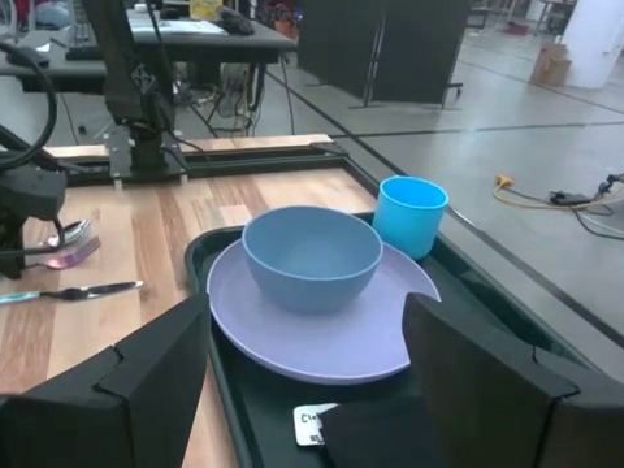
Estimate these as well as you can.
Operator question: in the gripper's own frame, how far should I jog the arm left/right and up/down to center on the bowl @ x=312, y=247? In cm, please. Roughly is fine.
Right by 4 cm, down by 14 cm.
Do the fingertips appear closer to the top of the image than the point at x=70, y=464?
Yes.
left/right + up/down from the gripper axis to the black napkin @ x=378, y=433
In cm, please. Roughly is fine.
Right by 8 cm, down by 22 cm.
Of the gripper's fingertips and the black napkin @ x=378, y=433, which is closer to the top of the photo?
The gripper's fingertips.
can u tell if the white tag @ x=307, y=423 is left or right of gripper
Right.
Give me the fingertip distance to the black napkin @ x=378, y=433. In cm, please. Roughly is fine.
29 cm.
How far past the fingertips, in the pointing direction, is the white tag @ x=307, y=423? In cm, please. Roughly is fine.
18 cm.
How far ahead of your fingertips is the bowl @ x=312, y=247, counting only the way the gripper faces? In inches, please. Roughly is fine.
15 in.
